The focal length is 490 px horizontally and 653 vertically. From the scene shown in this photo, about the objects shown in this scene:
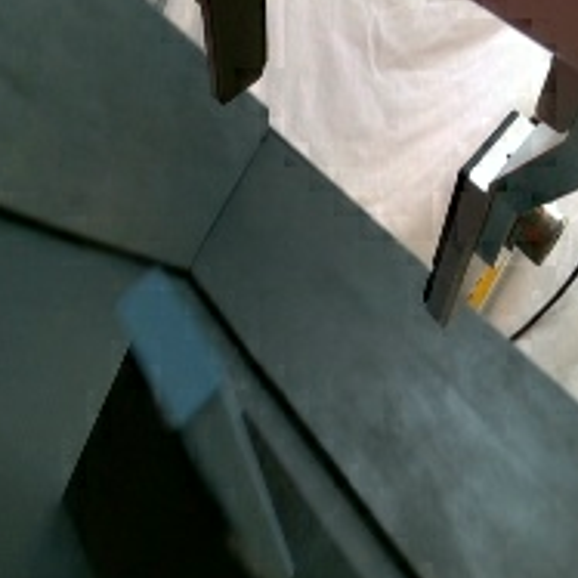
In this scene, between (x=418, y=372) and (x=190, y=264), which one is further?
(x=190, y=264)

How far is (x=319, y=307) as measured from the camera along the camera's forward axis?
0.481 m

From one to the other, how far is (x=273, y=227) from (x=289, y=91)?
0.365m

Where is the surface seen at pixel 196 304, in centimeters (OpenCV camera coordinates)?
(-9.1, 1.1, 48.3)

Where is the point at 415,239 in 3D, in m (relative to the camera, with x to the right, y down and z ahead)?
(0.172, -0.050, 0.650)

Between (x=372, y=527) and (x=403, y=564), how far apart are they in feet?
0.098

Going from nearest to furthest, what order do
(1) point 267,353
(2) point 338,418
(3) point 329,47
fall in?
1. (2) point 338,418
2. (1) point 267,353
3. (3) point 329,47

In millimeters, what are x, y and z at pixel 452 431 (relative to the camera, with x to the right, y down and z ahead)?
(139, 90, 409)

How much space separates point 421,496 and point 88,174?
34.1cm

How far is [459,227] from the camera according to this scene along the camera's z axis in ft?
0.380

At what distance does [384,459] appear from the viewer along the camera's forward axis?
0.395 meters

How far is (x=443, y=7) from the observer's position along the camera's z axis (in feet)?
2.297

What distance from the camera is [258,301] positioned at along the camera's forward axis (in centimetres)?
48.6

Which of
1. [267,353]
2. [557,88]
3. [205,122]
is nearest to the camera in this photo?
[557,88]

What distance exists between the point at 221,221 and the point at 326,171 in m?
0.266

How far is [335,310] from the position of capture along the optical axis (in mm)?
478

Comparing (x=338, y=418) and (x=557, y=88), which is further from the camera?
(x=338, y=418)

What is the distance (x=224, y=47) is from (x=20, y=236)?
0.945 feet

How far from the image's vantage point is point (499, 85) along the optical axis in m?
0.629

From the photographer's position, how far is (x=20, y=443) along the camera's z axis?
22.6cm

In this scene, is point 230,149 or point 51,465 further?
point 230,149

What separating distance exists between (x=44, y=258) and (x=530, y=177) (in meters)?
0.349

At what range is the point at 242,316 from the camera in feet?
1.560
